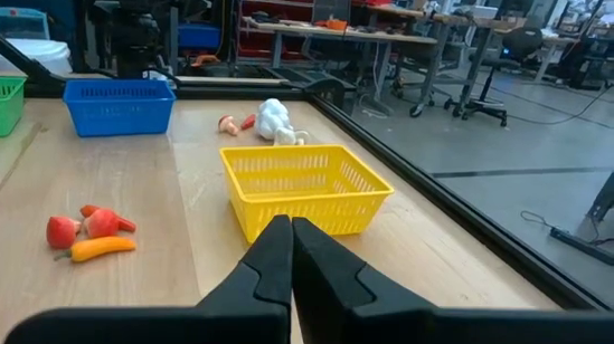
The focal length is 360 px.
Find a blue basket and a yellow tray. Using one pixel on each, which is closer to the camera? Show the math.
Blue basket: at (117, 106), depth ~ 50.6 cm
Yellow tray: at (309, 182), depth ~ 43.2 cm
Compare the depths: 43.2 < 50.6
Answer: yellow tray
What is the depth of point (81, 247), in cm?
29.5
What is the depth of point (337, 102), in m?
0.812
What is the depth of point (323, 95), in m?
0.795
